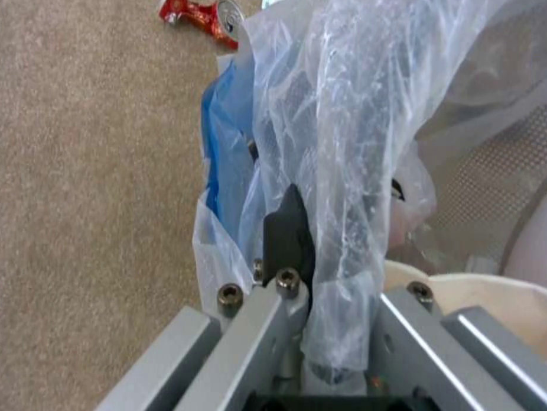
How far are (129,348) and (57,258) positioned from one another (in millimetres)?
108

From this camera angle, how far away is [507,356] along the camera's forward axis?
6.9 cm

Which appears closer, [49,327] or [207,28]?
[49,327]

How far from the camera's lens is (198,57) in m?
0.414

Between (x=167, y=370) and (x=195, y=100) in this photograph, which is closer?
(x=167, y=370)

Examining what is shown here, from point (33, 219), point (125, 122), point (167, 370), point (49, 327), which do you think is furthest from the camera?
point (125, 122)

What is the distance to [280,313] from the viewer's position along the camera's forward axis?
0.282 feet

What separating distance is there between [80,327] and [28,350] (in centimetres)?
4.6

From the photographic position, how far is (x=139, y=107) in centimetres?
37.8

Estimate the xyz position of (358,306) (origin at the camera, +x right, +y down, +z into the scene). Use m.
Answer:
(0.027, 0.024, 0.091)

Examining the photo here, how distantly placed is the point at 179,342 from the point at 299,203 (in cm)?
6.8

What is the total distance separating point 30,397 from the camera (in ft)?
0.891

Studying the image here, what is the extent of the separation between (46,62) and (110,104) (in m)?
0.090

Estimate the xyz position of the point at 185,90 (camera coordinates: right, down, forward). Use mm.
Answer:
(-121, -119, 398)

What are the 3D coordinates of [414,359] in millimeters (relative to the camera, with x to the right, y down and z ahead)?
(37, 30, 75)

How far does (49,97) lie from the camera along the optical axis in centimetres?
35.6

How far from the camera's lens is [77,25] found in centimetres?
38.9

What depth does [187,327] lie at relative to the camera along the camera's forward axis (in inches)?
3.08

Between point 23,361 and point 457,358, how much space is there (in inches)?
14.44

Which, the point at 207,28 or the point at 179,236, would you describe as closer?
the point at 179,236

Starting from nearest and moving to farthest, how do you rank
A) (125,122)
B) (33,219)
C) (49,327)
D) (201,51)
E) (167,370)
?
(167,370) → (49,327) → (33,219) → (125,122) → (201,51)

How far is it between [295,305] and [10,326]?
0.335 meters

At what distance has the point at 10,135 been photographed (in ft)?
1.095
